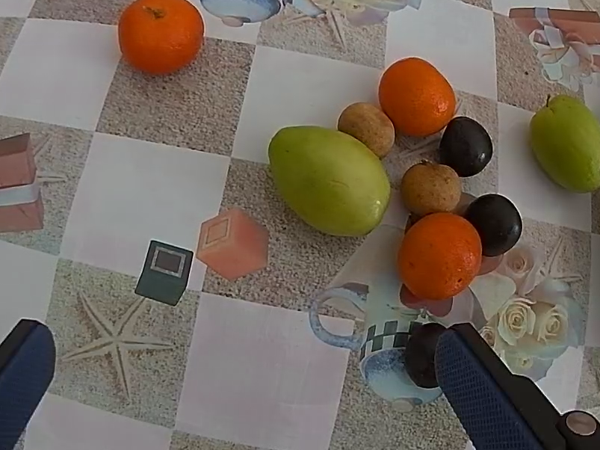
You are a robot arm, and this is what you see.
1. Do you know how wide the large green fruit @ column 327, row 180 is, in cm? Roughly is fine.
That'd be about 5cm.
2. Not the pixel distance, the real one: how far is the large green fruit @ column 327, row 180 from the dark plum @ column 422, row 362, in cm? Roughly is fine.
They're about 8cm apart.
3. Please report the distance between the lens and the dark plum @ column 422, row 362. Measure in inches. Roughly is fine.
I'd estimate 7in.
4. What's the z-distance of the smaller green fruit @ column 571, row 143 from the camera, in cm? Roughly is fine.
The smaller green fruit @ column 571, row 143 sits about 17cm away.
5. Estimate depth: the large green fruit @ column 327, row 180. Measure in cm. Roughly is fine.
Approximately 17cm.
